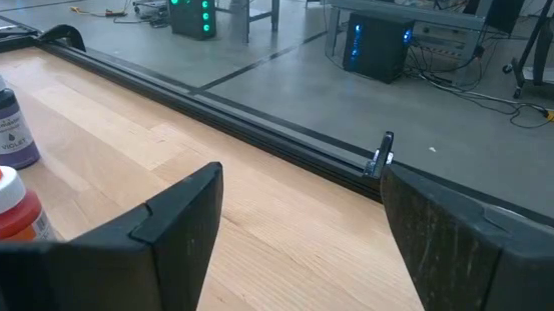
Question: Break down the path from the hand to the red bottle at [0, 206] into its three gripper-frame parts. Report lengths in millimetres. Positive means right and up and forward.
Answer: -155, -43, +48

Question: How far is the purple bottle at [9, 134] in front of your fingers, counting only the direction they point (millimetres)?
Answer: 186

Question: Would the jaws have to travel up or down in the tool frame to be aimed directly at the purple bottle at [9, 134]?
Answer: down

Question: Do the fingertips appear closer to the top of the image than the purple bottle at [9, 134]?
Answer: no

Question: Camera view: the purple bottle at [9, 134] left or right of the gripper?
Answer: left

